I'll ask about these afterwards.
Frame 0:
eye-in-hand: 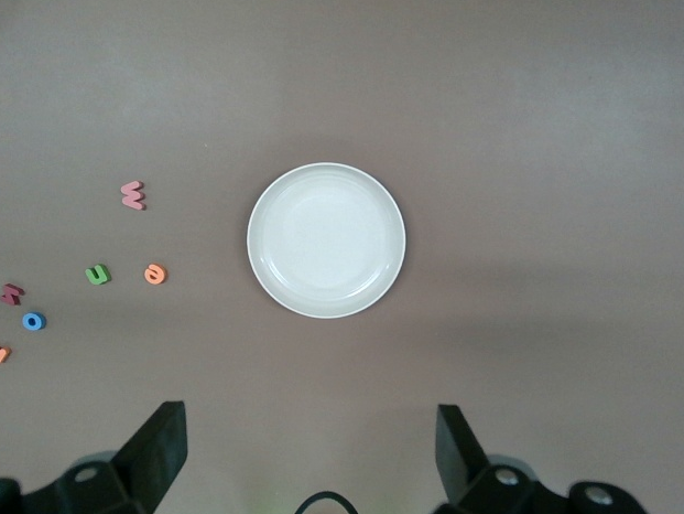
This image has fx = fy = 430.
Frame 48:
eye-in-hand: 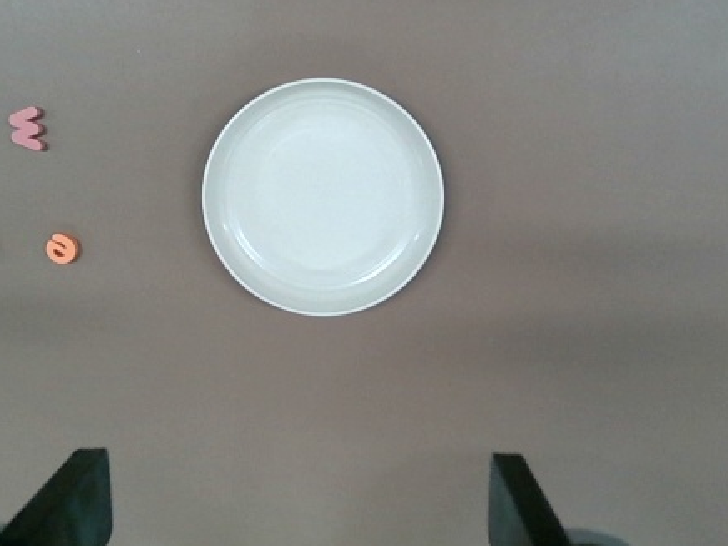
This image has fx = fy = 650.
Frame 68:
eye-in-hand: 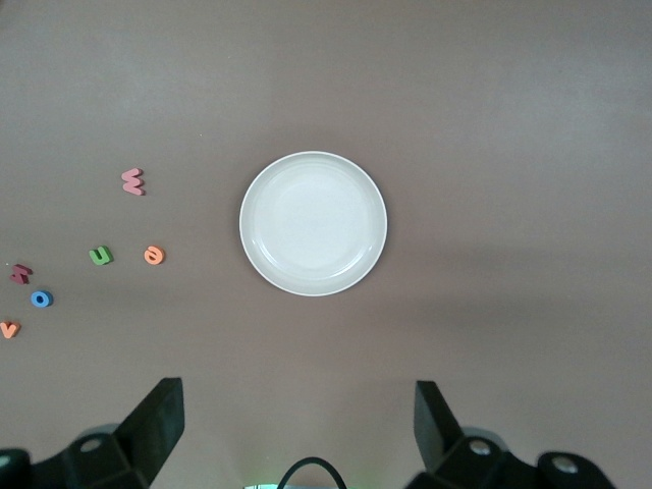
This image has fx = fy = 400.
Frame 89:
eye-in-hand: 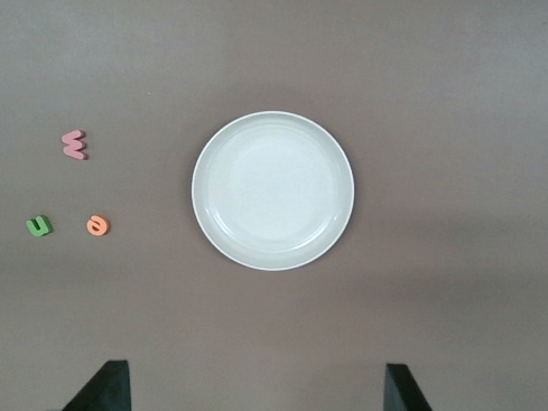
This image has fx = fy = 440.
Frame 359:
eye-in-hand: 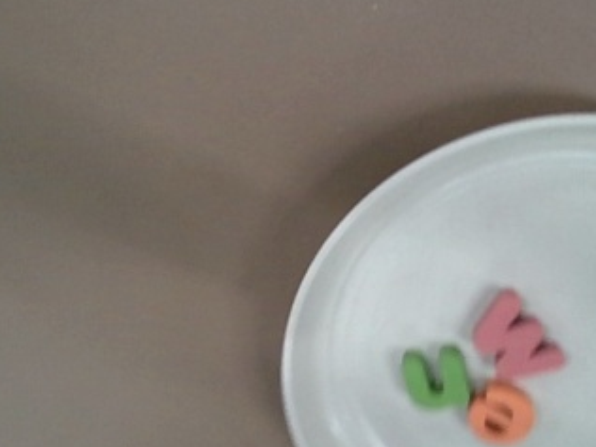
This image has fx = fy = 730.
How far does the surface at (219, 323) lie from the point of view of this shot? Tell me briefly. Roughly 287 millimeters.
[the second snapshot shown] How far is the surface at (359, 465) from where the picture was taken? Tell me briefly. It's roughly 627 millimeters from the lens.
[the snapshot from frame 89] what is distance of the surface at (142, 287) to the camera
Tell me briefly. It's about 589 millimeters away.
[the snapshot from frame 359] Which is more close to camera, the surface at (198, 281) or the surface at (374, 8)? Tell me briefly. I'd say the surface at (374, 8).
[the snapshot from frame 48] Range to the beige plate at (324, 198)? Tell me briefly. Maybe 548 millimeters.
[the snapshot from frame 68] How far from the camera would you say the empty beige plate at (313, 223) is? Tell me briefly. Roughly 551 millimeters from the viewpoint.
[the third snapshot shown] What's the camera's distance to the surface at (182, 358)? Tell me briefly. Maybe 603 millimeters.
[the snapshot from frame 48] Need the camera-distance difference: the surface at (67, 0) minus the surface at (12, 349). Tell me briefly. About -86 millimeters.
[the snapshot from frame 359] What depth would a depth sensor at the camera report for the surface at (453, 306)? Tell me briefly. It's roughly 262 millimeters from the lens.
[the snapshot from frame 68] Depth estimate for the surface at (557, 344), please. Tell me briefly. Roughly 598 millimeters.
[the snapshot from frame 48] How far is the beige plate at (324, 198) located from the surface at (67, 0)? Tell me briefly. Looks like 261 millimeters.
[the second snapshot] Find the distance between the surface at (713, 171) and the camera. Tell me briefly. Somewhere near 553 millimeters.
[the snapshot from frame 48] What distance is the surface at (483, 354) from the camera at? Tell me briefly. Close to 596 millimeters.
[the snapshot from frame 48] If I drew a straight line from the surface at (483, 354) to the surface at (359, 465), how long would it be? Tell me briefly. I get 159 millimeters.
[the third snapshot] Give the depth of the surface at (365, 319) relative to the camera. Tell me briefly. The depth is 588 millimeters.
